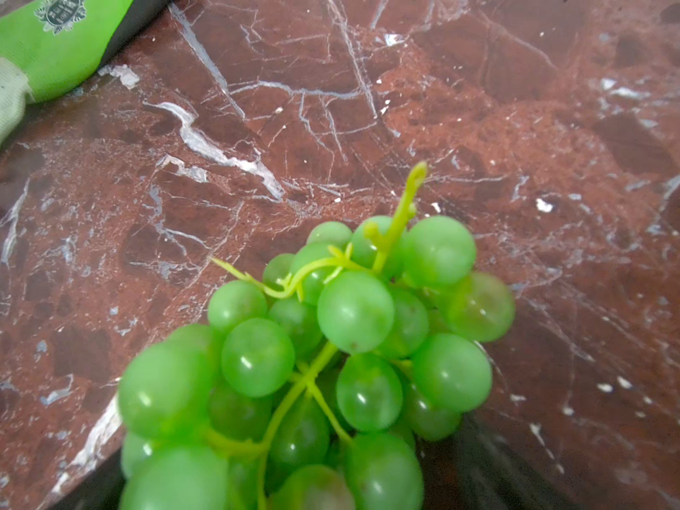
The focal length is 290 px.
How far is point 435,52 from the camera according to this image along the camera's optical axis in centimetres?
16.9

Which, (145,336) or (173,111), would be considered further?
(173,111)

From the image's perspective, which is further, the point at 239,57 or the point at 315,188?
the point at 239,57

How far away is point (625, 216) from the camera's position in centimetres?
12.6

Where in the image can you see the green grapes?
(333, 353)

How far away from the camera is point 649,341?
0.11 metres

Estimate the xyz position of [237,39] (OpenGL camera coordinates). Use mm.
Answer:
(-71, 139, -192)

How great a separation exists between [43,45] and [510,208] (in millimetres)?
319

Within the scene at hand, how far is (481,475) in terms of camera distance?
79 millimetres

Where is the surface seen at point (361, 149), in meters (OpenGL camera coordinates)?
(0.010, 0.050, -0.148)

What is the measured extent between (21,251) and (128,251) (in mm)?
69

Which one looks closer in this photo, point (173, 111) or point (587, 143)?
point (587, 143)

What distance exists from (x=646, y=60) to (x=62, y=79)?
1.116 feet

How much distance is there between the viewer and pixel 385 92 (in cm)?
16.1

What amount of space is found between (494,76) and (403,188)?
0.08 m

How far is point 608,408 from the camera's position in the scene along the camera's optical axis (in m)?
0.10

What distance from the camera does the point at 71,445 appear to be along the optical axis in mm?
106

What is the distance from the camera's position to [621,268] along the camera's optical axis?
0.389ft
